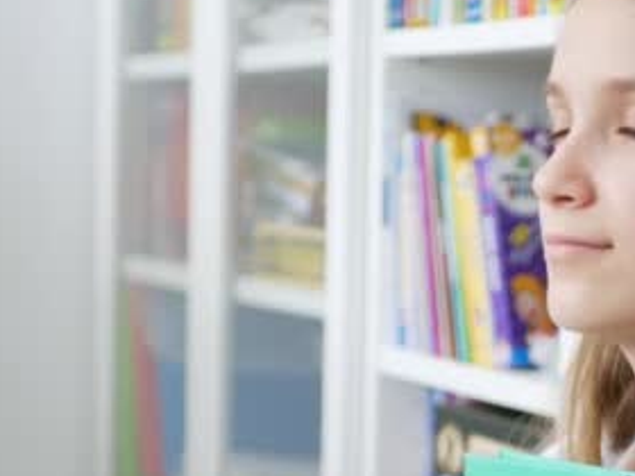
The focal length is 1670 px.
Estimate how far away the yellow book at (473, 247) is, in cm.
165.3
